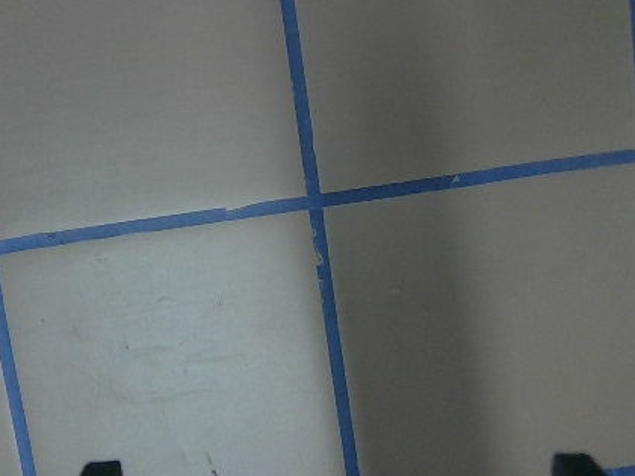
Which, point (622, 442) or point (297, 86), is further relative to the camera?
point (622, 442)

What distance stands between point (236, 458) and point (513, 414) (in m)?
0.208

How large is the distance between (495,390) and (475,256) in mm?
102

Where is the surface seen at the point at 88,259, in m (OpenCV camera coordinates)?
(-0.166, 0.015, 0.500)

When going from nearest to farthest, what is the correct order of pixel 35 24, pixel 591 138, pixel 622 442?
pixel 35 24 → pixel 591 138 → pixel 622 442

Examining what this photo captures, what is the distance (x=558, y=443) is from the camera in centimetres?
53.8

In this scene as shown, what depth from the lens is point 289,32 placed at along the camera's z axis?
48.6 centimetres

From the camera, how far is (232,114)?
1.613 ft

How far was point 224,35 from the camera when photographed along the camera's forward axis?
0.484 metres

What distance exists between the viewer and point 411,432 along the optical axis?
53.0cm

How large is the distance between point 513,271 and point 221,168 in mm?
223

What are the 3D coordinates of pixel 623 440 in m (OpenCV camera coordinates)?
(0.228, 0.151, 0.540)

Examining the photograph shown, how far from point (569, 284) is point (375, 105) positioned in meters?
0.192

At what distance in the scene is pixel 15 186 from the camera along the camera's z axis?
49.0 cm

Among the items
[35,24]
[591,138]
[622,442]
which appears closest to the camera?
[35,24]

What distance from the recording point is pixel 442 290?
517mm

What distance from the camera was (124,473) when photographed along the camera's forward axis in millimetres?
523

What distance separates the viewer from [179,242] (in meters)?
0.502

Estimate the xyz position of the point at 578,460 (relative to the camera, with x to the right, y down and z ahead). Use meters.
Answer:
(0.051, 0.044, 0.142)

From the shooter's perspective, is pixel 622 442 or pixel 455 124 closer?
pixel 455 124

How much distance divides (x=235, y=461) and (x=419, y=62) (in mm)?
321

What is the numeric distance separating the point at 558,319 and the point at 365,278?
0.145m
